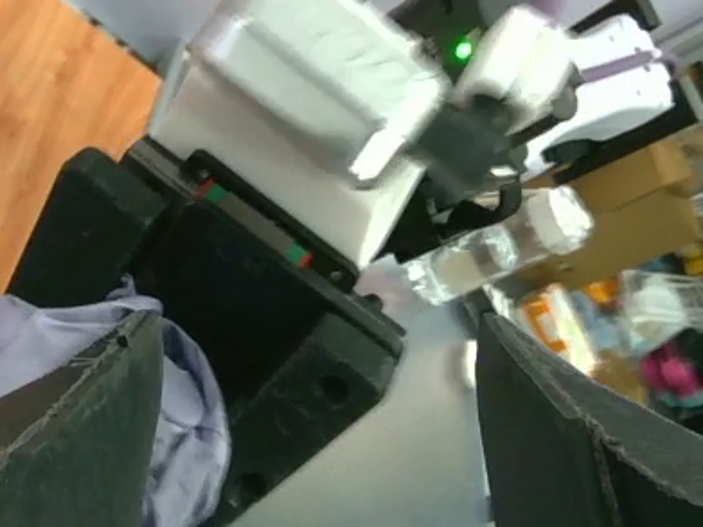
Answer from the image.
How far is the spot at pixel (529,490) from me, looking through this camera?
The camera is 11.3 cm from the spot at pixel (529,490).

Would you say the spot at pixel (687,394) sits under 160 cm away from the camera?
No.

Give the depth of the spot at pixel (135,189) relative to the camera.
It's about 16.6 cm away.

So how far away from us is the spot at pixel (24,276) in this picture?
The spot at pixel (24,276) sits about 17.2 cm away.

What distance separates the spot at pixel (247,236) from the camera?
Approximately 17.2 cm.

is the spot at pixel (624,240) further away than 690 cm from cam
No.

